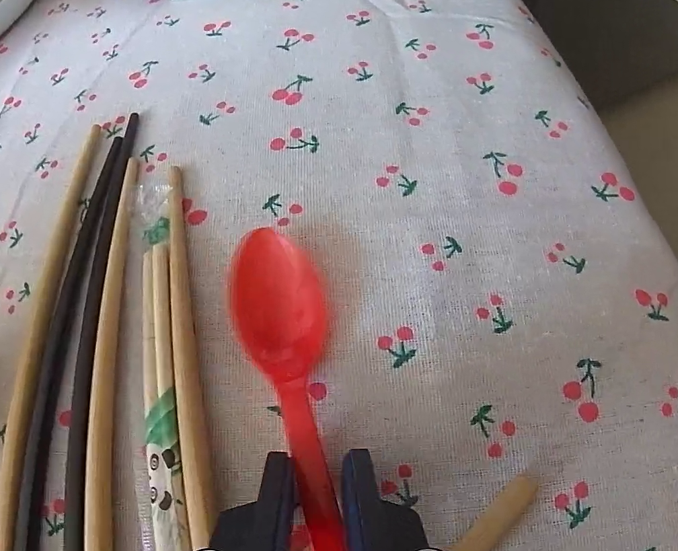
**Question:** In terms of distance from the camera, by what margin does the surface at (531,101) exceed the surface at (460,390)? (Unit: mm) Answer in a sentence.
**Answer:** The additional distance from the camera to the surface at (531,101), beyond the surface at (460,390), is 48 mm.

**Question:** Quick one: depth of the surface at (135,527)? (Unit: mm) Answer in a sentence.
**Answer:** Measured from the camera, the surface at (135,527) is 117 mm away.

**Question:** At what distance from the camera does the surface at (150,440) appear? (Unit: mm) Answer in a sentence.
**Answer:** The estimated depth of the surface at (150,440) from the camera is 124 mm.

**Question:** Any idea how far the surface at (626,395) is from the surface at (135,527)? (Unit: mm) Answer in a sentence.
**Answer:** The distance of the surface at (626,395) from the surface at (135,527) is about 146 mm.

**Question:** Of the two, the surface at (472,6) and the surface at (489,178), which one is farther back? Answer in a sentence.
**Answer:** Of the surface at (472,6) and the surface at (489,178), the more distant from the viewpoint is the surface at (472,6).

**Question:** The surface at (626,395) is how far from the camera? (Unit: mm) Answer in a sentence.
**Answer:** The surface at (626,395) is at a depth of 124 mm.

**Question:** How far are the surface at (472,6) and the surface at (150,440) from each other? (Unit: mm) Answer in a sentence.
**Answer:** The vector from the surface at (472,6) to the surface at (150,440) has a length of 228 mm.

